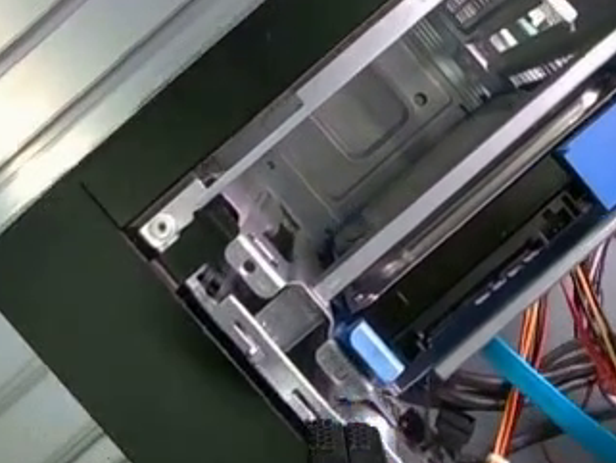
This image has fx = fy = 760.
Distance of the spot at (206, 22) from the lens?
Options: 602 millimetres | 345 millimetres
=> 345 millimetres
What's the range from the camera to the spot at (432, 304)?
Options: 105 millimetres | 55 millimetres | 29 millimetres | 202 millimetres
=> 202 millimetres
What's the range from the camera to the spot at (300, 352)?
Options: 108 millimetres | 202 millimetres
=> 202 millimetres
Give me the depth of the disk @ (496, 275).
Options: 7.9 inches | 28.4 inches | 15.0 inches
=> 7.9 inches
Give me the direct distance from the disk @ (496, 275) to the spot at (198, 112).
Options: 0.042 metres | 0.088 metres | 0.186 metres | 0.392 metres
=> 0.088 metres
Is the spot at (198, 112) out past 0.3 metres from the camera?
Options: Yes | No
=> No
